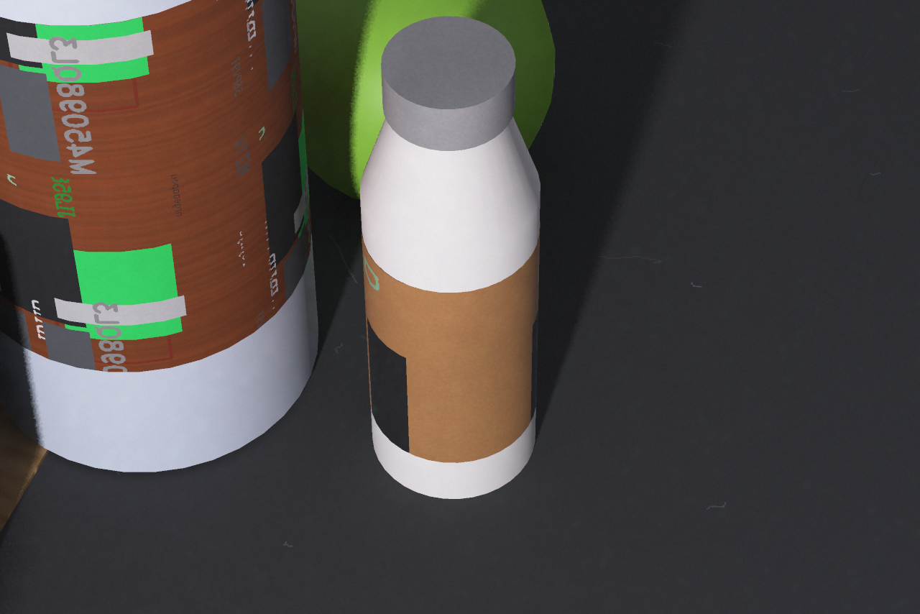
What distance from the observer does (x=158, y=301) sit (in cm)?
65.3

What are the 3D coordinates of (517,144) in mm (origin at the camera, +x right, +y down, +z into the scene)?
(13, -37, 626)

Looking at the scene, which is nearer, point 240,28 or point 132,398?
point 240,28

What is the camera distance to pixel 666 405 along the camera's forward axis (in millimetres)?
716

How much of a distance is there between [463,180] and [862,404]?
0.502 ft

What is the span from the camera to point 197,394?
2.239 ft

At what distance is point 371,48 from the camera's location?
71.0 cm

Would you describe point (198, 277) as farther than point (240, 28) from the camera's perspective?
Yes

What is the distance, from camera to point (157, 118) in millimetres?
609

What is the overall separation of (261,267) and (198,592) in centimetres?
8.2

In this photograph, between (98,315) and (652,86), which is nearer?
(98,315)

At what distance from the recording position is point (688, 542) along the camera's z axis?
68.7 centimetres

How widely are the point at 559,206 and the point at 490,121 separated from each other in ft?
0.516

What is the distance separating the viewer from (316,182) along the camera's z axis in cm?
77.0

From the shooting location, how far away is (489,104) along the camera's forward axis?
0.603m

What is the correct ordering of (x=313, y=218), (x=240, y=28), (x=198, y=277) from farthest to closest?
(x=313, y=218) → (x=198, y=277) → (x=240, y=28)

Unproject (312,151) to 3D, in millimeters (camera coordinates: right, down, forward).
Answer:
(-39, -41, 731)

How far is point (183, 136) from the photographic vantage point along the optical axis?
0.617 m

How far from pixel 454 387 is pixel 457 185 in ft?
0.213

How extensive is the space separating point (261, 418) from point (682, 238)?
132mm

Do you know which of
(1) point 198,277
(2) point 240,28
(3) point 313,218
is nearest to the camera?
(2) point 240,28

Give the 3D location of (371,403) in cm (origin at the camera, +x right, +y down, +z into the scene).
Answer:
(-2.2, 2.4, 69.2)

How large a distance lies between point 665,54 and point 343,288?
12.9 centimetres
